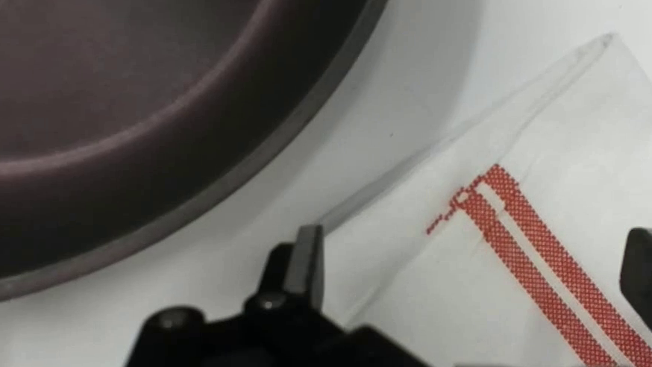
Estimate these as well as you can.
Q1. which is nearer, the surface at (315, 291) or the folded white cloth towel @ (577, 213)
A1. the surface at (315, 291)

Q2. Give me the range from the camera to the surface at (636, 90). In inches, please. Round it. Don't use digits.
A2. nine inches

Q3. Can you tell me whether the surface at (42, 296) or the surface at (193, 192) is closer to the camera?
A3. the surface at (193, 192)

Q4. Please determine how far apart the surface at (315, 291) and the surface at (221, 22) are. In inches, please. Round it. Don't use digits.
A4. five inches

